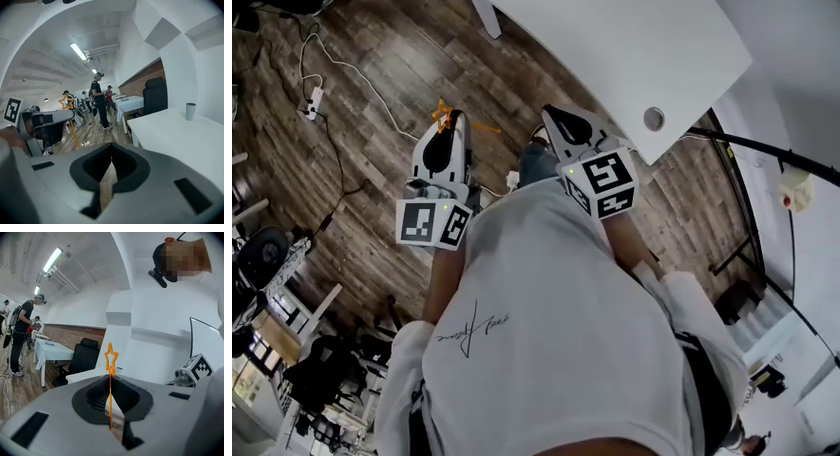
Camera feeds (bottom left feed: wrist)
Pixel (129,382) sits 7.6 centimetres from the camera.
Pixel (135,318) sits 96.3 centimetres from the camera.
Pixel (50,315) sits 267.6 centimetres from the camera.
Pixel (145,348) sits 98.5 centimetres from the camera.
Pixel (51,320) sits 238.3 centimetres from the camera.
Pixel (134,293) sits 88.3 centimetres from the camera.
